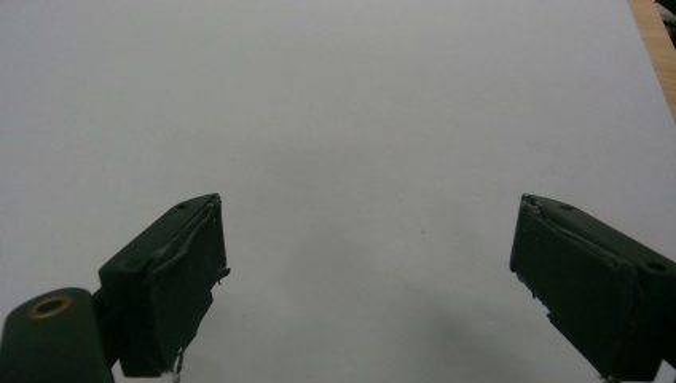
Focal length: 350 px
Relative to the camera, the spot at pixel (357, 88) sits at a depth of 19.4 centimetres.
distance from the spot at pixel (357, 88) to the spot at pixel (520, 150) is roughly 9.1 centimetres
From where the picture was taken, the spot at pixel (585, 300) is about 7.0 centimetres away.
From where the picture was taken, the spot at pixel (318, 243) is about 13.8 centimetres away.
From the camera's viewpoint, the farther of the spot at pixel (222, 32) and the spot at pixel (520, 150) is the spot at pixel (222, 32).
